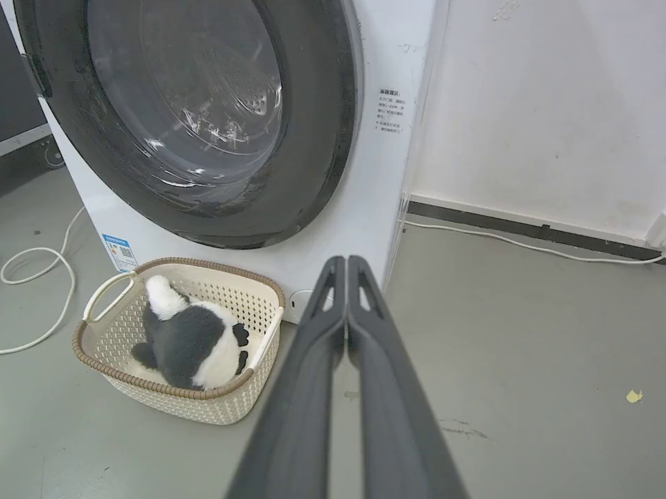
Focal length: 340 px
Find the depth of point (529,377). (in centimetres)

Looks like 65.1 cm.

Estimate depth: point (130,265). (in centimetres)

Estimated at 76.0 cm.

Which is farther away in this picture, point (29,211) or point (291,177)?

Point (29,211), I'd say.

Farther one, point (622,76) or point (264,124)?

Point (622,76) is farther.

Depth reading at point (411,241)? (in centimetres)

Close to 97.2 cm.

Please give distance of point (29,211) from point (622,76). (in centimetres)

About 159.0 cm.

How far from point (411,241) is point (130,265)? (in centimetres)

Roughly 70.4 cm in a straight line.

